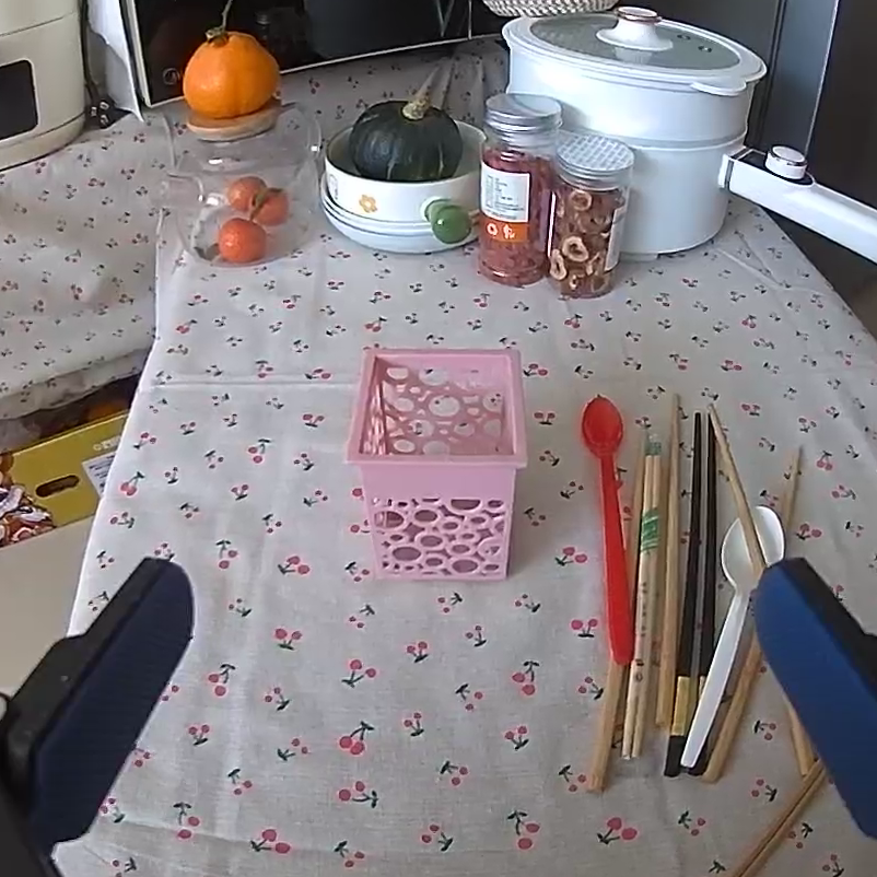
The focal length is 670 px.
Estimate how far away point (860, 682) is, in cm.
7.2
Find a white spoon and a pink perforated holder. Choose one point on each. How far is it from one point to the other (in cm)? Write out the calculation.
White spoon: at (734, 558), depth ~ 34.9 cm
Pink perforated holder: at (436, 430), depth ~ 36.1 cm
Offset in the image plane ~ 18.2 cm
Depth offset = 36.1 - 34.9 = 1.2 cm
Straight-line distance = sqrt(offset in the image plane**2 + depth offset**2) = sqrt(18.2**2 + 1.2**2) = 18.2 cm
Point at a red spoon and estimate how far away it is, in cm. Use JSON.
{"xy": [600, 424], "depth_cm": 42.7}
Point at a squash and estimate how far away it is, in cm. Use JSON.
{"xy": [230, 74], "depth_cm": 47.0}
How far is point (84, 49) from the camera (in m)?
0.573
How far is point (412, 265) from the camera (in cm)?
56.4
